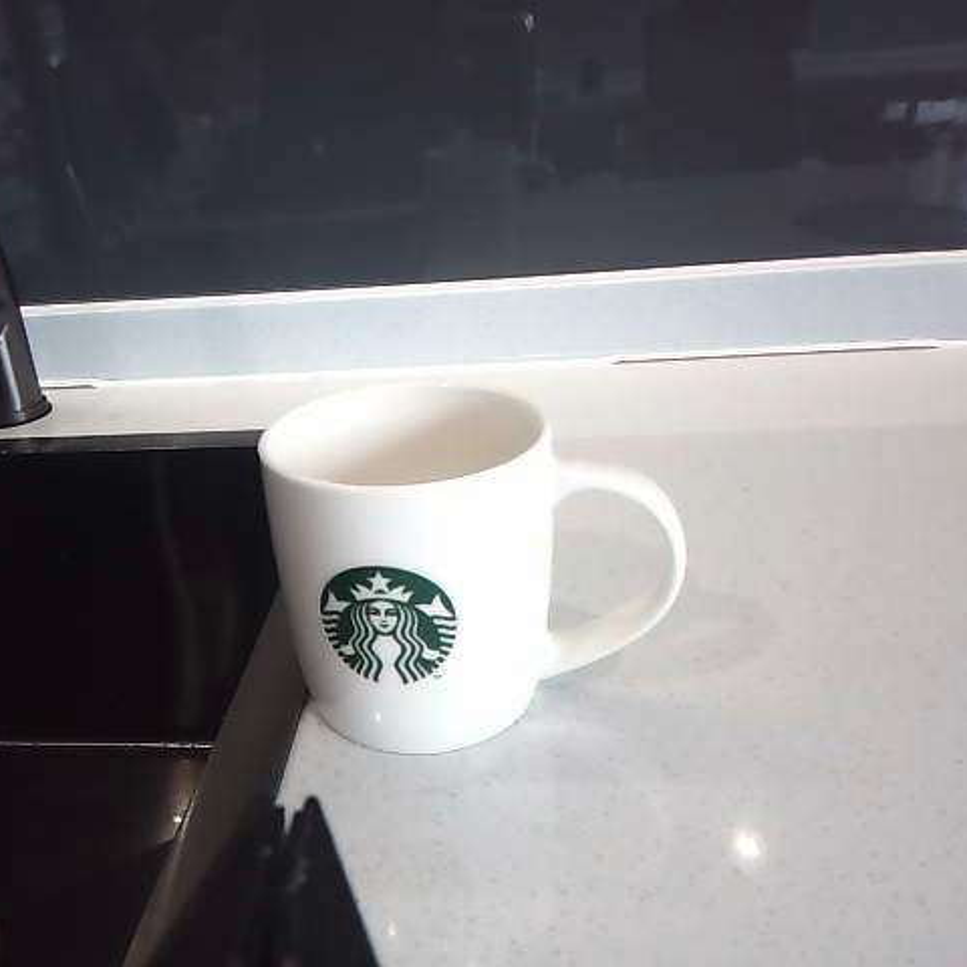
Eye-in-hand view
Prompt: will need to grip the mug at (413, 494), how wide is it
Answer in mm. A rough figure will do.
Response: 116 mm

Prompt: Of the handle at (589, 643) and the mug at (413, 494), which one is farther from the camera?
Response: the handle

